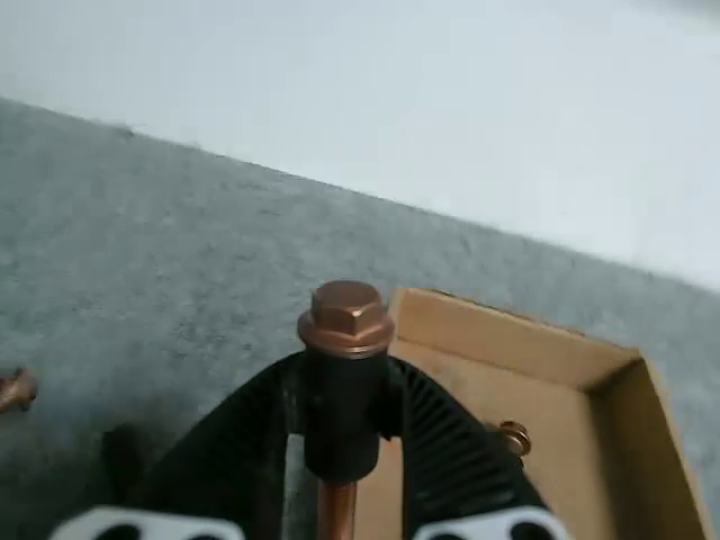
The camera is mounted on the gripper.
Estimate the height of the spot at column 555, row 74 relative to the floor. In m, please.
0.137 meters
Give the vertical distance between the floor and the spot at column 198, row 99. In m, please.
0.048 meters
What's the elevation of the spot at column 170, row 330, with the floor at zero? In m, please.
0.000 meters
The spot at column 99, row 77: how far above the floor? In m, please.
0.046 meters
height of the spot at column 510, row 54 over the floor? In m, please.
0.142 meters
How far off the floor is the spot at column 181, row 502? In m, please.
0.142 meters
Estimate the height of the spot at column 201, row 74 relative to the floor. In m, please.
0.070 meters
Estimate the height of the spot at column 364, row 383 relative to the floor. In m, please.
0.134 meters
